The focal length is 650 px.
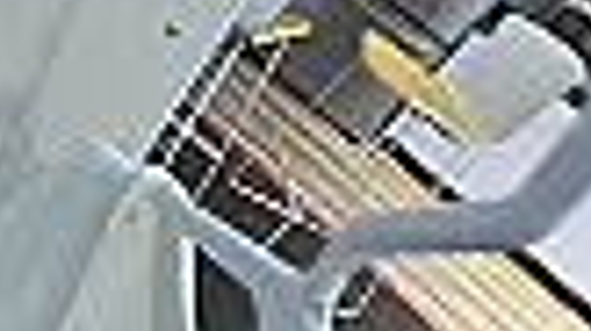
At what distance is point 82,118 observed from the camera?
48.4 centimetres

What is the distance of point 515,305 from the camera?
352.5 cm

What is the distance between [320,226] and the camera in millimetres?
3038

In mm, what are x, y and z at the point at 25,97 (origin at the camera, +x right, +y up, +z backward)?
(-209, 54, -484)

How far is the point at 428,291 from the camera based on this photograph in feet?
10.42

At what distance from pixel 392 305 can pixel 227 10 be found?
2.79m

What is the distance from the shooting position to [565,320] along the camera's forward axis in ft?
12.16

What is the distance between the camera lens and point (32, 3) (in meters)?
0.46

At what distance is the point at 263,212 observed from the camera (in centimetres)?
291.7

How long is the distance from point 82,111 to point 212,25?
123 millimetres

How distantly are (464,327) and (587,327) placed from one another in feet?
3.31

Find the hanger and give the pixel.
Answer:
(313,269)

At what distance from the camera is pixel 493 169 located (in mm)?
3508

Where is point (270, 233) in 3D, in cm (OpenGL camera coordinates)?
(-11.3, -30.0, -283.2)
